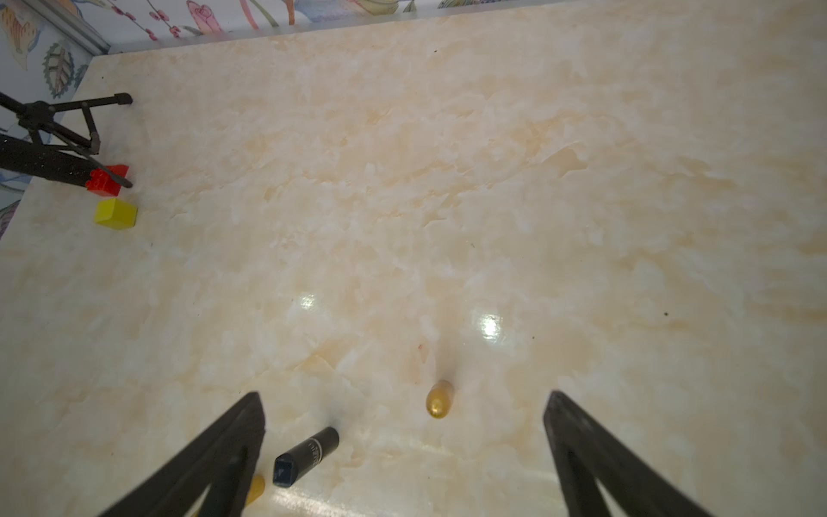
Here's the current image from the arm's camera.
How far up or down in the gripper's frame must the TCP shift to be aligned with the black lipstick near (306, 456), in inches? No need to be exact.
The up/down offset of the black lipstick near (306, 456) from the tool axis, in the gripper's frame, is 6 inches down.
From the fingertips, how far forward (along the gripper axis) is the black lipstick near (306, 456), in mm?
For the fingertips to be even with the black lipstick near (306, 456), the arm must advance 70 millimeters.
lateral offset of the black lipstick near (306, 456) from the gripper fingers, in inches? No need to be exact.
Relative to the jaws, the side-to-side position of the black lipstick near (306, 456) is 3 inches left.
